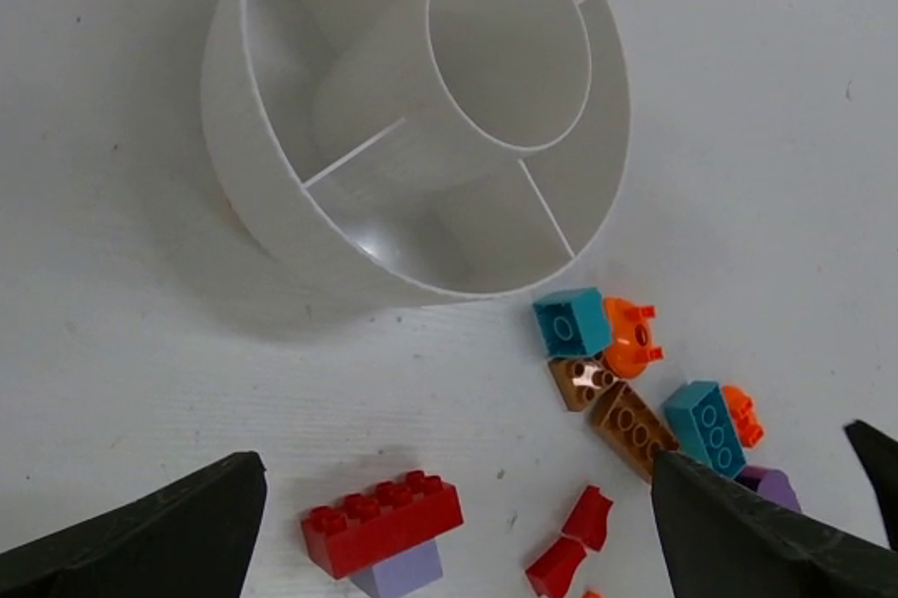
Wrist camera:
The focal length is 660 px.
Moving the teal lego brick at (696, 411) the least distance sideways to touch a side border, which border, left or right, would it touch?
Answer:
right
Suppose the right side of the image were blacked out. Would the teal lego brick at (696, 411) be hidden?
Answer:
yes
